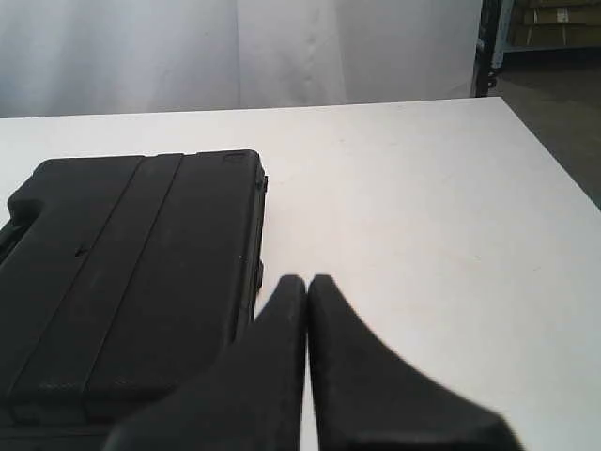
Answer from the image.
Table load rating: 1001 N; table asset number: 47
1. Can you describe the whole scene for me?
A black, hard-looking case sits on the left side of a plain white table, and the rest of the tabletop is mostly clear. Two dark gripper fingers reach in from the bottom of the view. Behind the table there is a pale grey panel, with a dark upright post and some greenish-brown items at the top right.
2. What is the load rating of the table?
The table's load rating is 1001 N.
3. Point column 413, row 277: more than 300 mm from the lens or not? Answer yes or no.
yes
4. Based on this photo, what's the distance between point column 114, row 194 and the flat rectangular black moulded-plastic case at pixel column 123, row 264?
99 mm
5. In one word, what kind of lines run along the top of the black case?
Grooves
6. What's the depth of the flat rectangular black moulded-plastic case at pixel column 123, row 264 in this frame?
319 mm
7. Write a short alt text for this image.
A black plastic case rests on a white table, seen from above a dark gripper.
